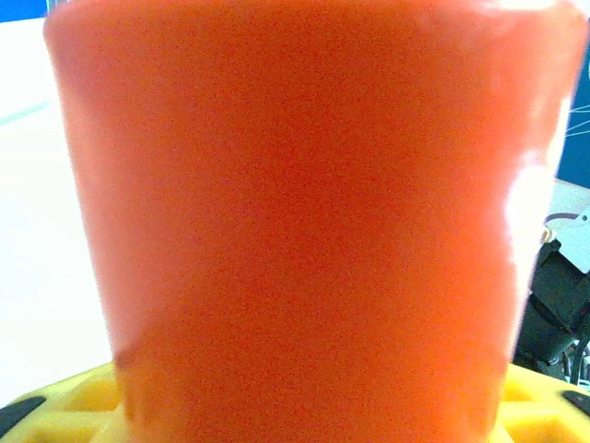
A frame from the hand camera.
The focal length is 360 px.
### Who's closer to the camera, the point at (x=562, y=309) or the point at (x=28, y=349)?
The point at (x=28, y=349)

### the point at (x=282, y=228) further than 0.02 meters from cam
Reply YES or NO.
YES

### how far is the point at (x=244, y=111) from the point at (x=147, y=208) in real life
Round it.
0.02 meters

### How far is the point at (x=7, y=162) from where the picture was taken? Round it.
0.47 meters

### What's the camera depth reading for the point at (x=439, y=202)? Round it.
0.05 meters

